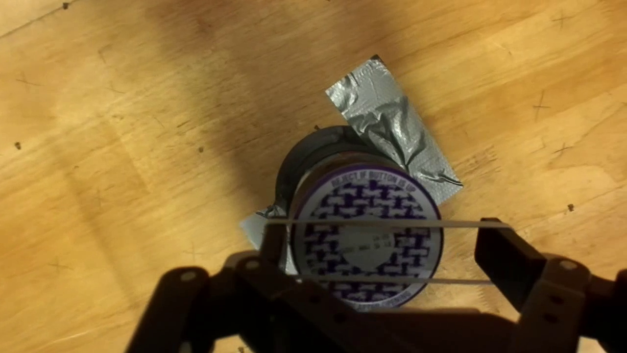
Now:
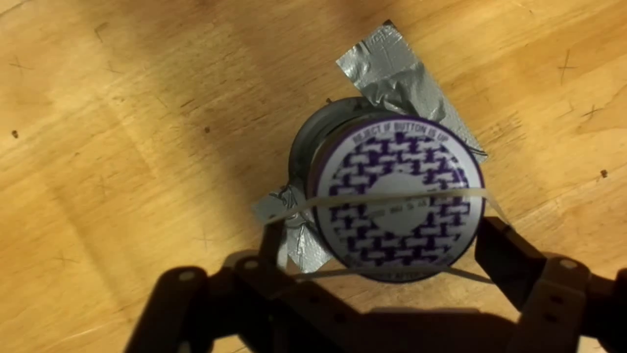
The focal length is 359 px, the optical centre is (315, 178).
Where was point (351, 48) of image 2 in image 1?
[341, 79]
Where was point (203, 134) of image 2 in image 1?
[196, 153]
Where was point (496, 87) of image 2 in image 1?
[474, 122]
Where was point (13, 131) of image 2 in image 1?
[17, 143]
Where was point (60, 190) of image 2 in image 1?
[59, 200]
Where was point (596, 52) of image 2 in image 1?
[568, 94]
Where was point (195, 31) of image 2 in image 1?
[194, 56]
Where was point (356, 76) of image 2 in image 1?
[344, 106]
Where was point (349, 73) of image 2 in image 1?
[337, 103]
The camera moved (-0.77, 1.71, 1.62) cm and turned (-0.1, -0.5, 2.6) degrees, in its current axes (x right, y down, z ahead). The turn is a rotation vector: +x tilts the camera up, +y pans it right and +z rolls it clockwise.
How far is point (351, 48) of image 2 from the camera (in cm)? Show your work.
In image 1: (341, 79)
Lens distortion: small
Without the rotation = (341, 79) rotated by (0.1, 0.5, -2.6) degrees = (340, 77)
Parallax in y = 77 - 48 = 29 px
Pixels from centre = 77 - 178 = -101 px
Depth = (focal length × move down - pixels from centre × move ahead) / parallax = (359 × 1.71 - (-101) × 1.62) / 29 = (613.89 - (-163.62)) / 29 = 777.51 / 29 = 26.8 cm
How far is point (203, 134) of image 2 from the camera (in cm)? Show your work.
In image 1: (196, 153)
Lens distortion: small
Without the rotation = (196, 153) rotated by (0.1, 0.5, -2.6) degrees = (198, 158)
Parallax in y = 158 - 134 = 24 px
Pixels from centre = 158 - 178 = -20 px
Depth = (focal length × move down - pixels from centre × move ahead) / parallax = (359 × 1.71 - (-20) × 1.62) / 24 = (613.89 - (-32.4)) / 24 = 646.29 / 24 = 26.9 cm
